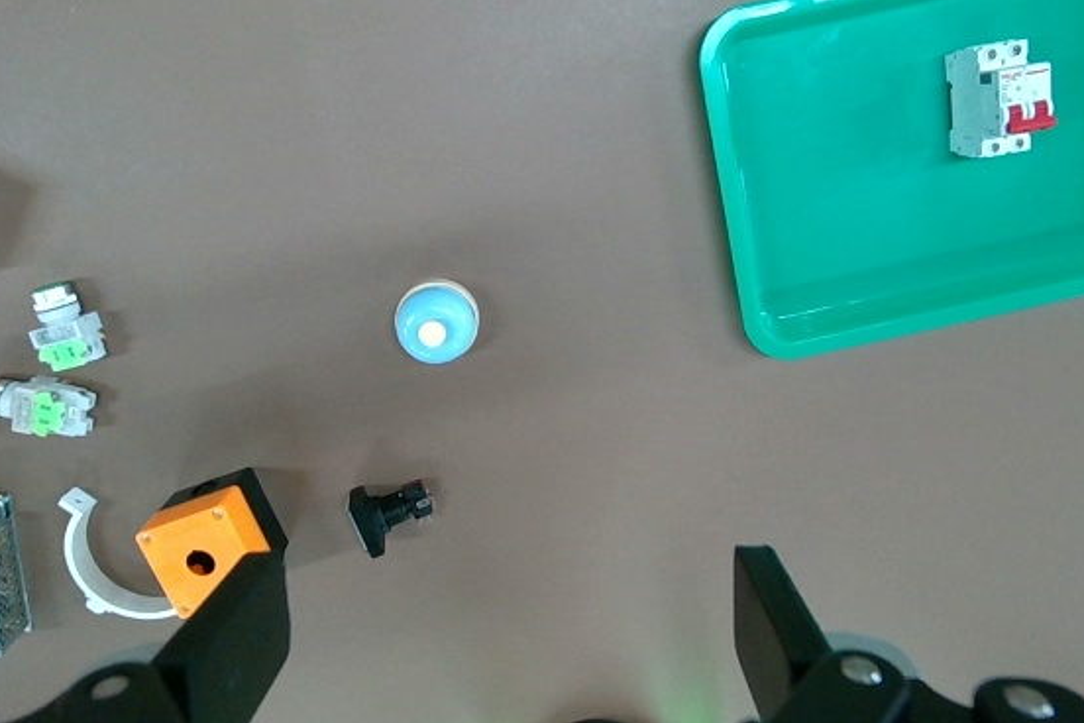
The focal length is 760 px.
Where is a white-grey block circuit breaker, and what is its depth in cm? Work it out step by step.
Position in the image: (998, 91)
Edge pixels: (993, 43), (1005, 155)
Apparent size = √((1005 - 993)² + (155 - 43)²) = 113 px
True size ≈ 7.7 cm
Distance from the camera = focal length × true size / apparent size = 760 × 7.7 / 113 = 51.8 cm
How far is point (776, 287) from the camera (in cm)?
59.9
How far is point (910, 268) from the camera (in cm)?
59.9
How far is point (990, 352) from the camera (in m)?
0.619
